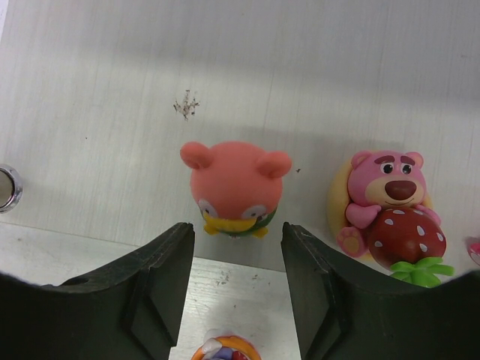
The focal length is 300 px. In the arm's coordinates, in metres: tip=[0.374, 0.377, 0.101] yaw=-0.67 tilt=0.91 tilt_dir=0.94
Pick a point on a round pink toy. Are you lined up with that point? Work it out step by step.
Round pink toy: pixel (234, 188)
Spot straight below the gripper: (232, 216)
Gap right in the image ≈ 0.002 m
Gap up in the image ≈ 0.013 m
Image right, in the arm's axes = (cos(yaw), sin(yaw)) = (cos(-0.67), sin(-0.67)) = (0.784, -0.621)
Image up, in the arm's axes = (-sin(yaw), cos(yaw)) = (0.621, 0.784)
Move = gap right * image right + gap up * image up = 0.002 * (0.784, -0.621) + 0.013 * (0.621, 0.784) = (0.010, 0.009) m
Target = tip + move = (0.374, 0.377) + (0.010, 0.009) = (0.384, 0.386) m
Distance to move = sqrt(0.010^2 + 0.009^2) = 0.013 m
Lined up (within 0.02 m)? 0.013 < 0.02, so yes
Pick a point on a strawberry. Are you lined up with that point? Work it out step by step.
Strawberry: pixel (409, 235)
Spot straight below the gripper: (232, 216)
Gap right in the image ≈ 0.075 m
Gap up in the image ≈ -0.006 m
Image right, in the arm's axes = (cos(yaw), sin(yaw)) = (cos(-0.67), sin(-0.67)) = (0.784, -0.621)
Image up, in the arm's axes = (-sin(yaw), cos(yaw)) = (0.621, 0.784)
Move = gap right * image right + gap up * image up = 0.075 * (0.784, -0.621) + (-0.006) * (0.621, 0.784) = (0.055, -0.051) m
Target = tip + move = (0.374, 0.377) + (0.055, -0.051) = (0.429, 0.326) m
Distance to move = sqrt(0.055^2 + (-0.051)^2) = 0.075 m
Lined up (within 0.02 m)? 0.075 >= 0.02, so no
